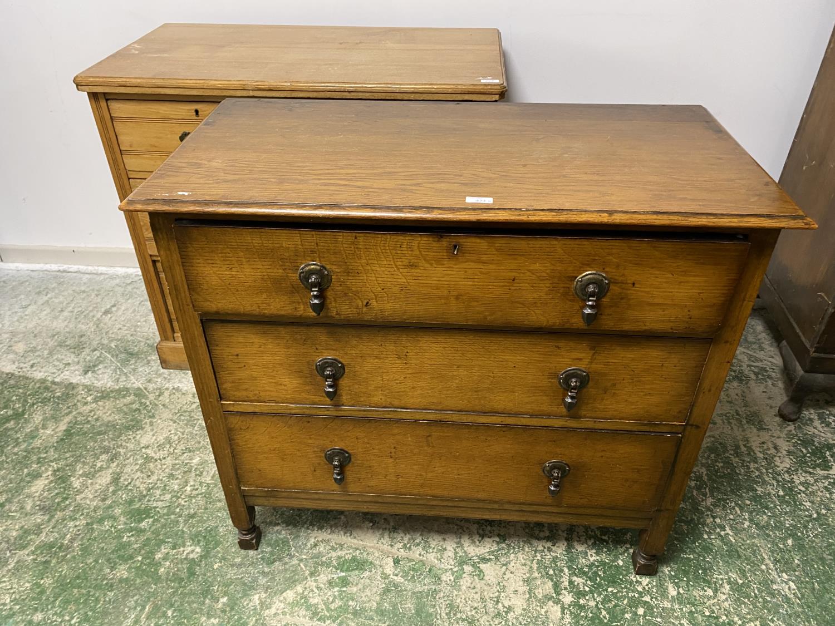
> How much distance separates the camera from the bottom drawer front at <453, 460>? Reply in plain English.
Roughly 1.36 m.
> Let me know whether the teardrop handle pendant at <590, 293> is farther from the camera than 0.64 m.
yes
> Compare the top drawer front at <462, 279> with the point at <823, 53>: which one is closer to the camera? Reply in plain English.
The closer one is the top drawer front at <462, 279>.
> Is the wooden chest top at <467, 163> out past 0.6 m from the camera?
yes
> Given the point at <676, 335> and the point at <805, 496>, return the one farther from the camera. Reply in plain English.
The point at <805, 496>, it's more distant.
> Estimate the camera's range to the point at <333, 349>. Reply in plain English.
Looks like 1.24 m.
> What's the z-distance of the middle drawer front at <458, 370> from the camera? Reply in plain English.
It's 1.24 m away.
